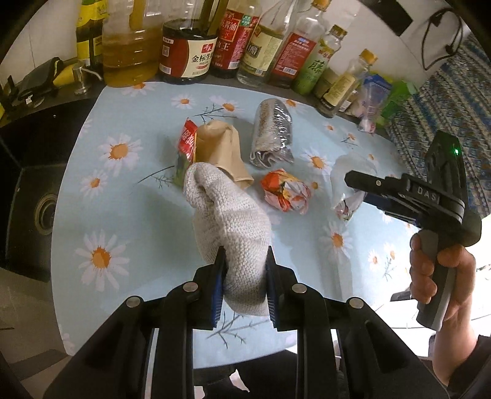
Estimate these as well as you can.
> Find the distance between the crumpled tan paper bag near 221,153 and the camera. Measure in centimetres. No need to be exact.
18 cm
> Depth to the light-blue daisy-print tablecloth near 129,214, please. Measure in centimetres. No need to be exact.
18 cm
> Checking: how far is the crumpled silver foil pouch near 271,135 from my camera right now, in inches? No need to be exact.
9 in
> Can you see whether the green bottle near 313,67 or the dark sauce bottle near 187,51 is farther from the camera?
the green bottle
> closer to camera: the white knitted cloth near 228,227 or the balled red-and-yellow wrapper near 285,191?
the white knitted cloth
